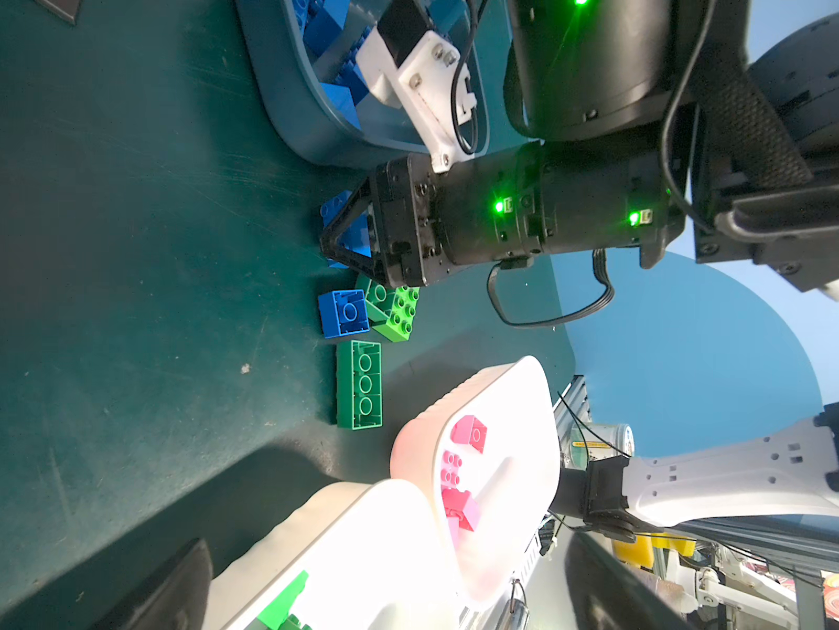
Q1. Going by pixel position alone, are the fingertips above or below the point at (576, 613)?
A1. above

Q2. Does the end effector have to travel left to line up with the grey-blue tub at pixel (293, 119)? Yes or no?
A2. yes

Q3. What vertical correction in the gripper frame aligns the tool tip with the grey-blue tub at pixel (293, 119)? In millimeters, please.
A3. up 103 millimeters

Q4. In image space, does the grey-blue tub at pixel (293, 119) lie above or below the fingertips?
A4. above

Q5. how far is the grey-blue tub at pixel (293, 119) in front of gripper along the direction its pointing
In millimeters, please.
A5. 210 millimeters

